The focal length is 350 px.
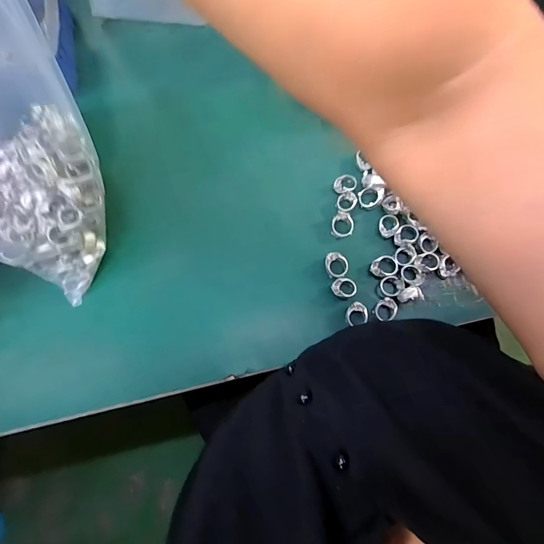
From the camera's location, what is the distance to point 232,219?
48.5cm

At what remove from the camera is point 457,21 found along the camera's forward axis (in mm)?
135

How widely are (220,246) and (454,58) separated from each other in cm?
38.2

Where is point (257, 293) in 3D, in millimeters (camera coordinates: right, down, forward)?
(-20, 31, 493)

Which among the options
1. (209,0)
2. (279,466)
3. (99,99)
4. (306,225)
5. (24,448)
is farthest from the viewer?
(24,448)

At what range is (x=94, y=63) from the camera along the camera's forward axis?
53.0 cm

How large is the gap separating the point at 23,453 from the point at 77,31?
1096 millimetres

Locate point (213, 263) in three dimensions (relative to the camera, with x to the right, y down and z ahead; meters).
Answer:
(-0.081, -0.012, 0.493)

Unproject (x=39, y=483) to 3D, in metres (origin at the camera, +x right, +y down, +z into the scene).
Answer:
(-0.679, 0.615, 1.033)

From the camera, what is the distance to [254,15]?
6.35 inches

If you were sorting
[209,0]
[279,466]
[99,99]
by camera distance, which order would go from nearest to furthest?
[209,0] → [279,466] → [99,99]

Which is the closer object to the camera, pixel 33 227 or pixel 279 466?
pixel 279 466

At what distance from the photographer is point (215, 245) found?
19.31 inches

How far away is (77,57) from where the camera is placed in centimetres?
52.9

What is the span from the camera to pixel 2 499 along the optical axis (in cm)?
99.2

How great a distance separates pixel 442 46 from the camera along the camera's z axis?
0.14 meters

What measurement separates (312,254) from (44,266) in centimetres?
32.7

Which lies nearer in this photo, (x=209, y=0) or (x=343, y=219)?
(x=209, y=0)

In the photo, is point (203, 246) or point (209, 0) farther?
point (203, 246)

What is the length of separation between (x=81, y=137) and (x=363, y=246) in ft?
1.10

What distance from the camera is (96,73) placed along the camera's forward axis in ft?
1.73

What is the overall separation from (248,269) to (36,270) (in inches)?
10.15

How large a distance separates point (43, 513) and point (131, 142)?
44.24 inches
